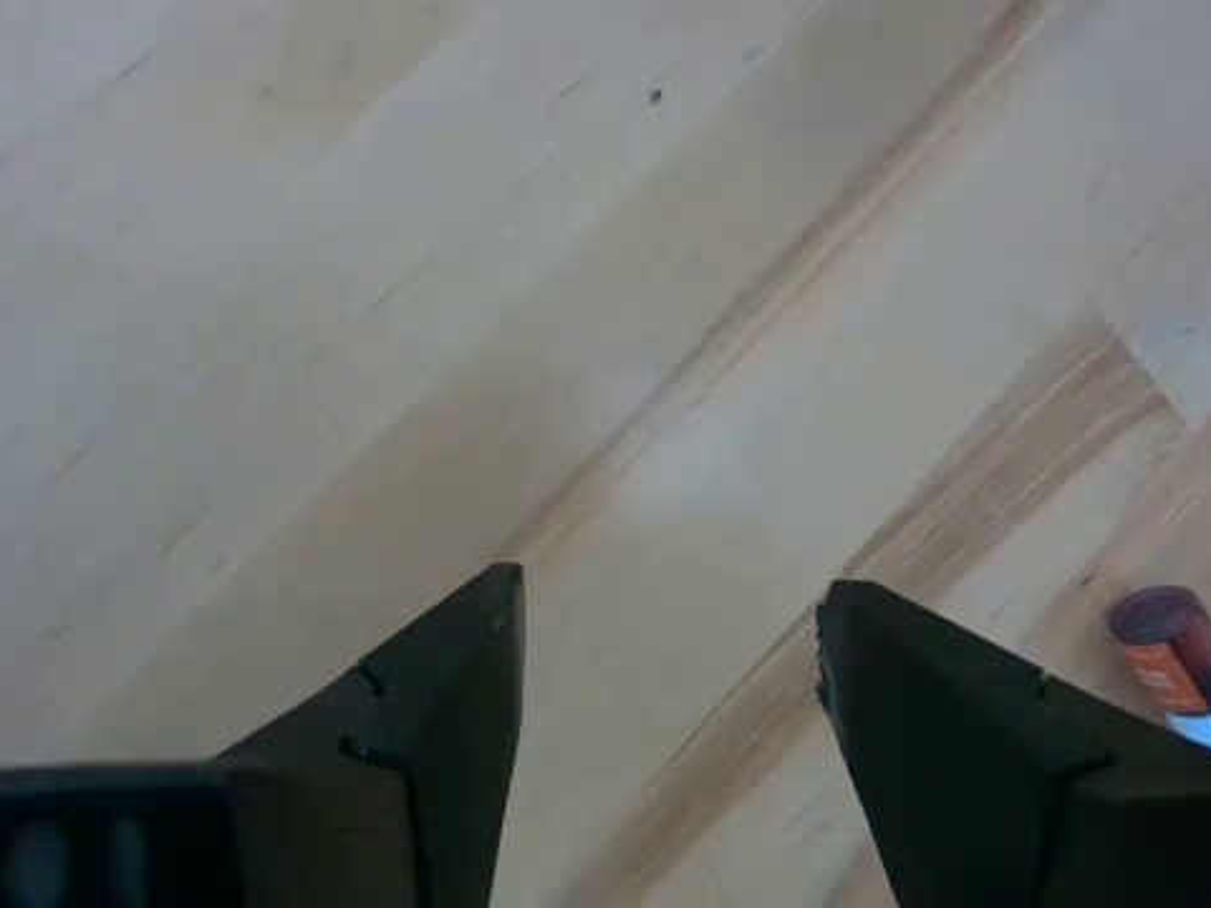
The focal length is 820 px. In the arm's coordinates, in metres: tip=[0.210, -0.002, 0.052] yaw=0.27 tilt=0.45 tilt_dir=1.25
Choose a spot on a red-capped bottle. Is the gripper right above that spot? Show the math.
Red-capped bottle: pixel (1179, 662)
Spot straight below the gripper: (587, 564)
Offset right in the image ≈ 0.125 m
Offset up in the image ≈ -0.023 m
Image right, in the arm's axes = (cos(yaw), sin(yaw)) = (cos(0.27), sin(0.27)) = (0.964, 0.267)
Image up, in the arm's axes = (-sin(yaw), cos(yaw)) = (-0.267, 0.964)
Move = offset right × image right + offset up × image up = 0.125 × (0.964, 0.267) + (-0.023) × (-0.267, 0.964) = (0.127, 0.011) m
New position = tip + move = (0.210, -0.002) + (0.127, 0.011) = (0.337, 0.009) m
Length of the move = √(0.127² + 0.011²) = 0.127 m
Lined up (within 0.02 m)? 0.127 ≥ 0.02, so no
